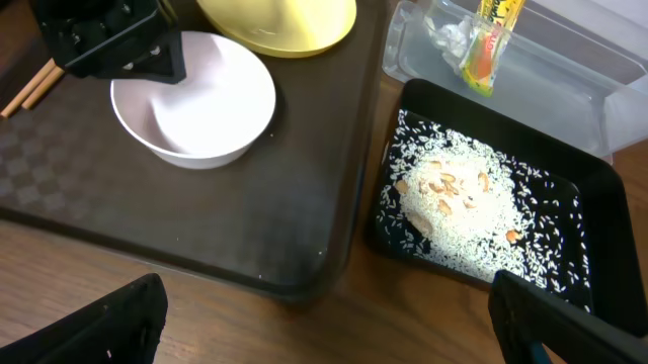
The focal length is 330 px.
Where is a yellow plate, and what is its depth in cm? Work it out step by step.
Location: (287, 28)
Edges: (217, 28), (350, 28)
Apparent span = 350 - 217 = 133 px
Actual span ≈ 14.5 cm
Depth = focal length * actual span / apparent span = 330 * 14.5 / 133 = 36.0 cm
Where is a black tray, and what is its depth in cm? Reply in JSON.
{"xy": [615, 298], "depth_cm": 31.5}
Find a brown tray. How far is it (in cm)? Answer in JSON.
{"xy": [246, 222], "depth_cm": 27.0}
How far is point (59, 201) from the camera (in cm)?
24.0
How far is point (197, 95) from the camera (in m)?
0.302
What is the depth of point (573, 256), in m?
0.346
